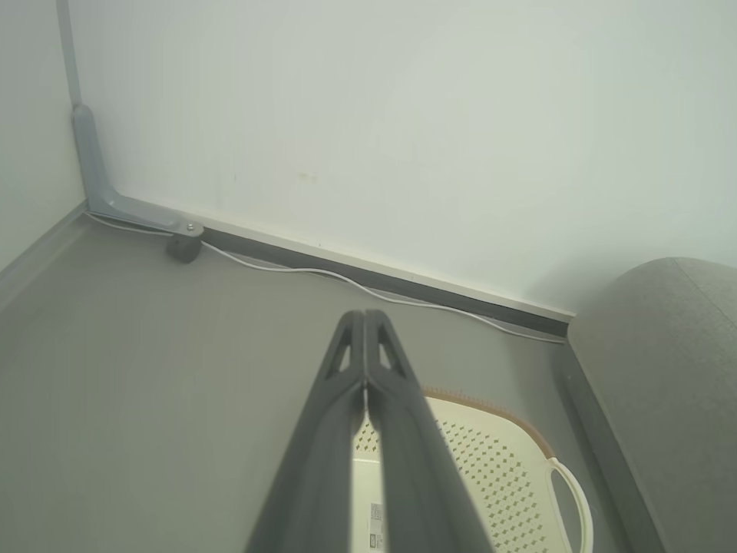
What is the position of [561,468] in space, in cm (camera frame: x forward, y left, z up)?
(43.0, -23.2, -23.0)

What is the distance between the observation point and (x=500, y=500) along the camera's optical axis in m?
0.498

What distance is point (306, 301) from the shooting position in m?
0.766

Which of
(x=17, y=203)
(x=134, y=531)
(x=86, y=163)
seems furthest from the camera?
(x=86, y=163)

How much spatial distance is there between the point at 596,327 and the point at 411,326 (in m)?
0.346

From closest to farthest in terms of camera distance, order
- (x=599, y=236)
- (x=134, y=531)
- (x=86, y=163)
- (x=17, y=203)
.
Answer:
(x=134, y=531) < (x=17, y=203) < (x=86, y=163) < (x=599, y=236)

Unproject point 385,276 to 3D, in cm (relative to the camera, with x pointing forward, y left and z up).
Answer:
(83.6, -3.9, -0.1)

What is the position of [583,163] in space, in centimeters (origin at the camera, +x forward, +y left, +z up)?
(65.5, -38.0, 19.8)

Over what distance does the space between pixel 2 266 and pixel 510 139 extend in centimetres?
81.6

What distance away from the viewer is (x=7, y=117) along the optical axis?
483mm

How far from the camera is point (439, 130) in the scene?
0.638m

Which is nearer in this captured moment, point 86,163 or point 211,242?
point 86,163

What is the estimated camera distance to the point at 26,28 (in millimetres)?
473

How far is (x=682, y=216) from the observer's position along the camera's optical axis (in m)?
0.702

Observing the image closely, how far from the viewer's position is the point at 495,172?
67.7 centimetres

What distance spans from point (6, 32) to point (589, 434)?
1046 mm

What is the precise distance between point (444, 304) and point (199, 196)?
0.574m

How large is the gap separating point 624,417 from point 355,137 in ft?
2.052

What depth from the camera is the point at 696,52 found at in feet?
1.748

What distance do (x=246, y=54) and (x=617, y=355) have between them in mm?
762

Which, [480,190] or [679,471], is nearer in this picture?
[679,471]

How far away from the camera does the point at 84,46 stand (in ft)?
1.906
